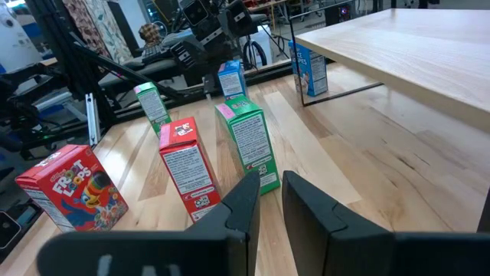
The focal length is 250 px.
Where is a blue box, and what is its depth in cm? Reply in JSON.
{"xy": [311, 83], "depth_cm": 56.3}
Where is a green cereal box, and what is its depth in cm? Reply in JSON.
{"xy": [240, 115], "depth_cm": 28.7}
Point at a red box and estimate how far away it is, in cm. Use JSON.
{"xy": [66, 183], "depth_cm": 30.1}
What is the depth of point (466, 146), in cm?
32.2
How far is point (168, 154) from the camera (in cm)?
25.4
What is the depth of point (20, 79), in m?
0.687
